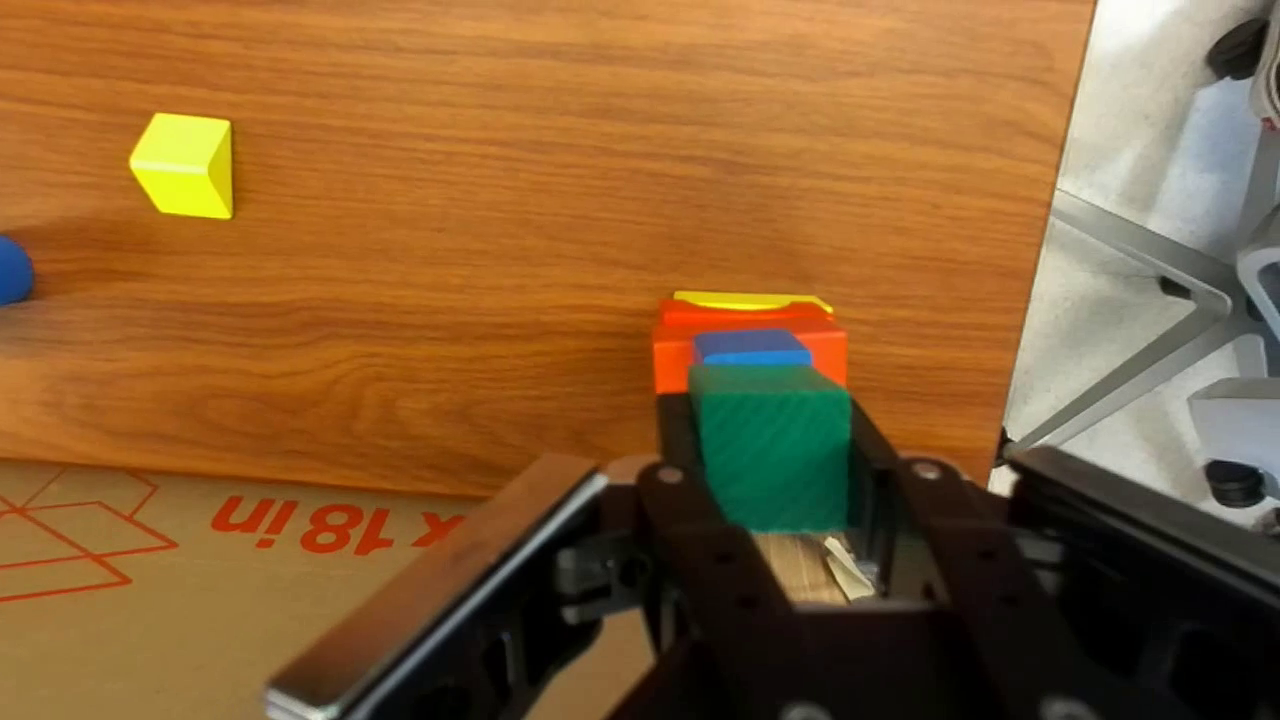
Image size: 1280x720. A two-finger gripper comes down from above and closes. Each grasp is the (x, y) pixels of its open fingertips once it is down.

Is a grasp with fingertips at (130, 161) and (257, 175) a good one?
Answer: Yes

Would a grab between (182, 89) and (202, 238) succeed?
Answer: No

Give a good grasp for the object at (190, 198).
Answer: [[123, 127], [260, 202]]

